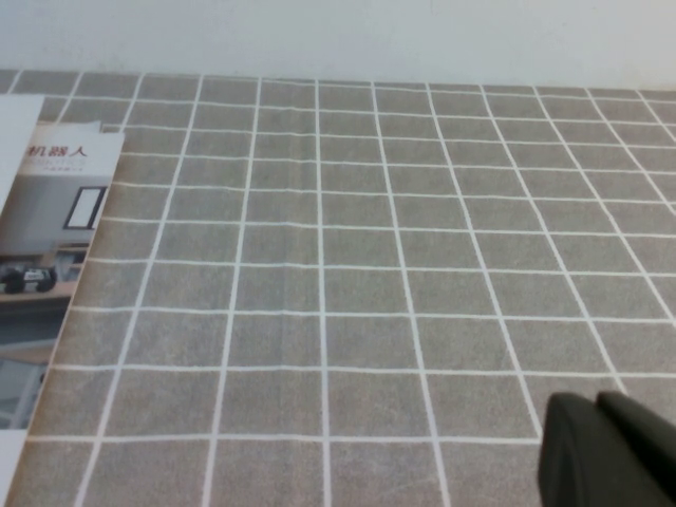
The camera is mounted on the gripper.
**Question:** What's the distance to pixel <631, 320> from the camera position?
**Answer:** roughly 14.3in

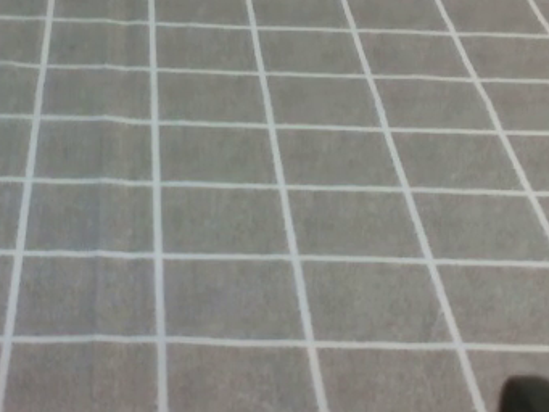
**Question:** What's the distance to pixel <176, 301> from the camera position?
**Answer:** roughly 13.0in

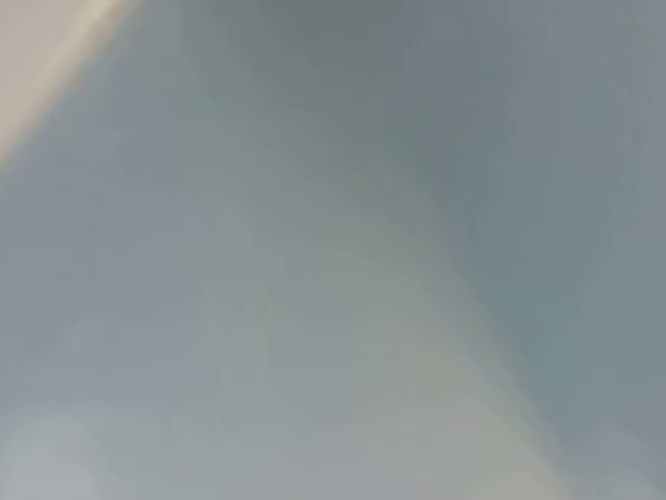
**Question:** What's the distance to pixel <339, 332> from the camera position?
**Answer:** roughly 6.2in

